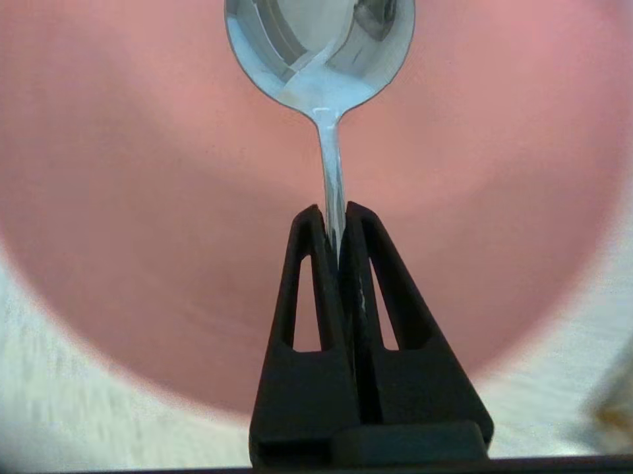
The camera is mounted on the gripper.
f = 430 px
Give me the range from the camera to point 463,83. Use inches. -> 5.8
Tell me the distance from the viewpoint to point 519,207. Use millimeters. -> 154
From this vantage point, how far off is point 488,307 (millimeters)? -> 151
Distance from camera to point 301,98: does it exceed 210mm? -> Nope.
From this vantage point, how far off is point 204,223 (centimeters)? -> 13.5
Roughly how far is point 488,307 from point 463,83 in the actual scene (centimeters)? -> 7.7
